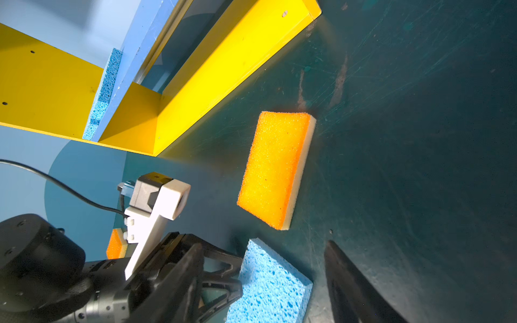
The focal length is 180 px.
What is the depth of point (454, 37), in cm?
14.0
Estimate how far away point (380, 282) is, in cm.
13.7
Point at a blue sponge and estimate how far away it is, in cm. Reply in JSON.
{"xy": [277, 290], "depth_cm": 17.6}
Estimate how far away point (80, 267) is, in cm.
17.6
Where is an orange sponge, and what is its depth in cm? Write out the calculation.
Location: (284, 131)
Endpoints: (262, 219), (288, 113)
Size in the image = sqrt((288 - 262)^2 + (219 - 113)^2) = 109 px
Real size ≈ 11.6 cm
Distance from the camera = focal length * real size / size in the image = 180 * 11.6 / 109 = 19.2 cm
